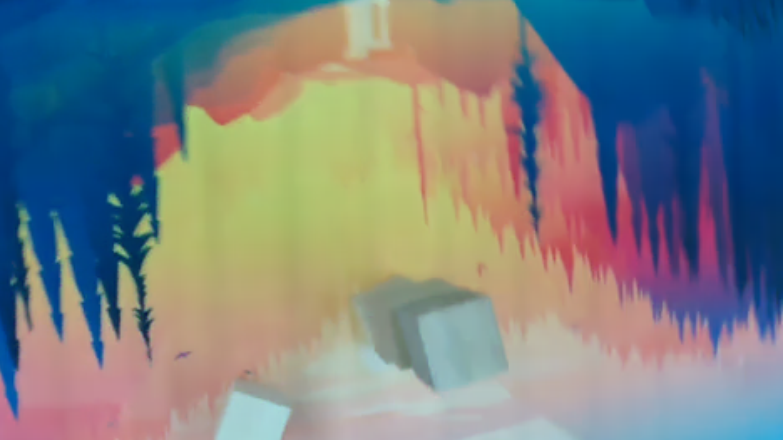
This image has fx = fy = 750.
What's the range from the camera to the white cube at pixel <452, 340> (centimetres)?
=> 28 cm.
